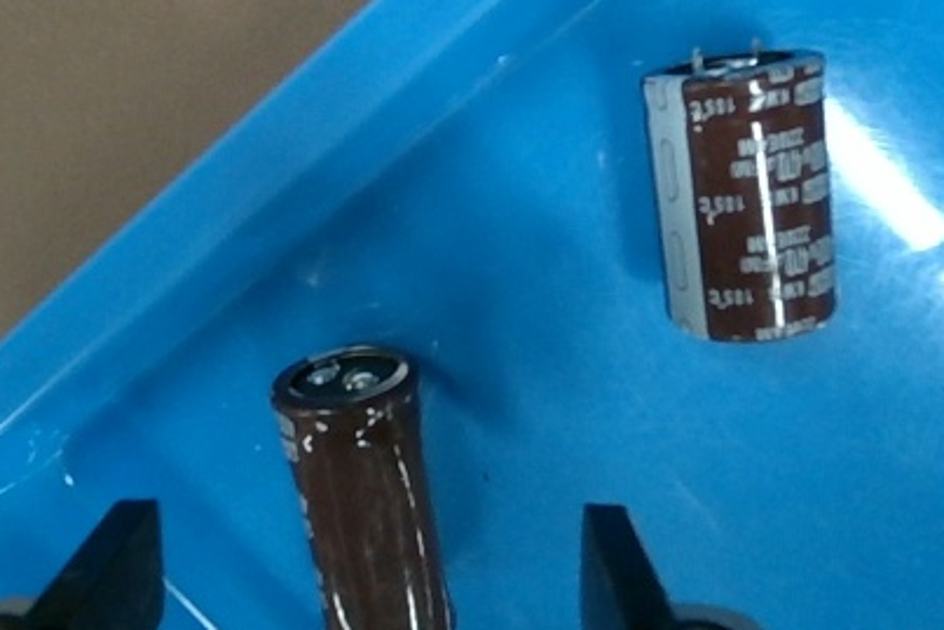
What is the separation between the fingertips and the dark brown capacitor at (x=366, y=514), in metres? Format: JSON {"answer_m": 0.012}
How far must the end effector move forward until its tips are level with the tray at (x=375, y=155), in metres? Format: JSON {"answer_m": 0.014}
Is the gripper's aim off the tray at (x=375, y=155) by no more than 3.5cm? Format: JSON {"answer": false}
